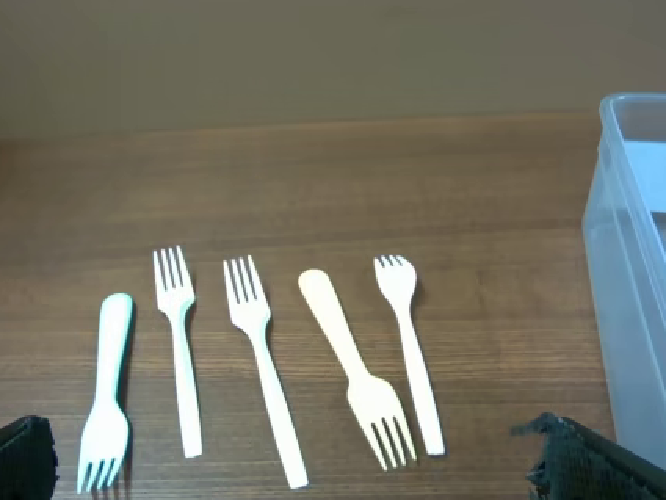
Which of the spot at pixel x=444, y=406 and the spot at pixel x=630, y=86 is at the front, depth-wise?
spot at pixel x=444, y=406
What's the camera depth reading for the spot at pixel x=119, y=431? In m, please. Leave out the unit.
0.271
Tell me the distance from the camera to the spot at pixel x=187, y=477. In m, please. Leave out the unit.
0.254
